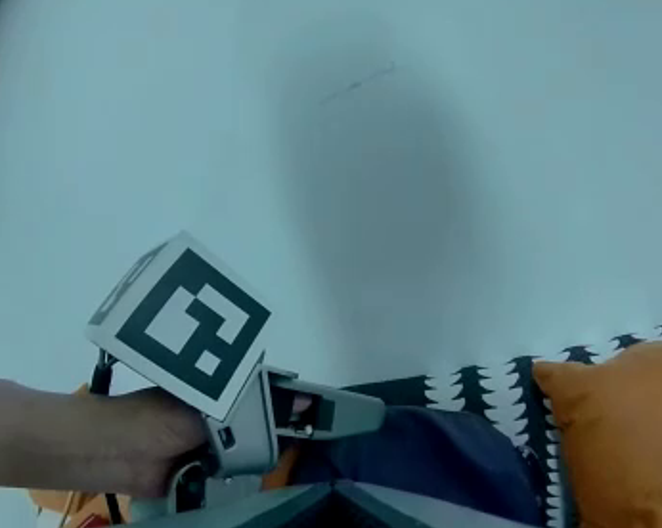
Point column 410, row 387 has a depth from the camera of 0.350 meters.
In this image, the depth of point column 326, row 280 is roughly 0.395 meters.
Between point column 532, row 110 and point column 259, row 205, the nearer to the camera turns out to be point column 532, row 110.
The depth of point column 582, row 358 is 0.260 meters.
